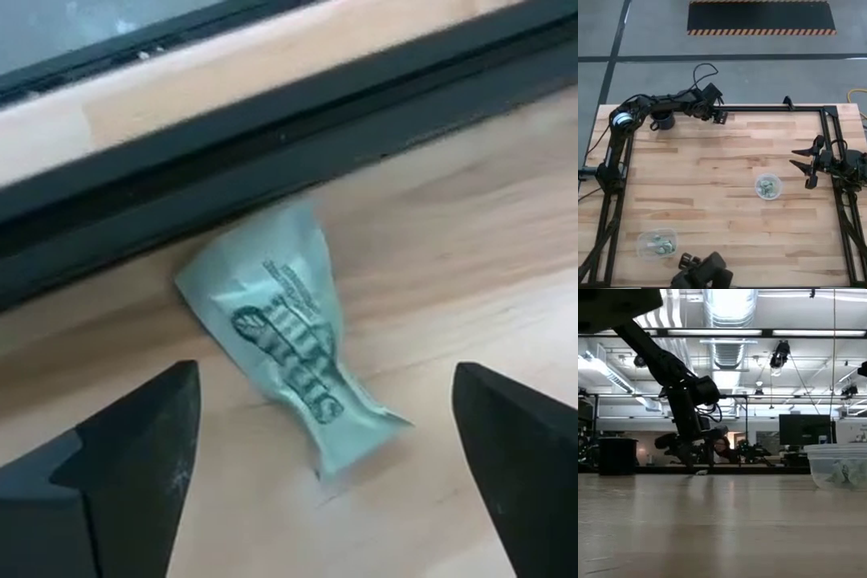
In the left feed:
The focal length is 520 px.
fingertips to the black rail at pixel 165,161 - 1.3 inches to the left; 1.8 inches up; 0.5 inches forward
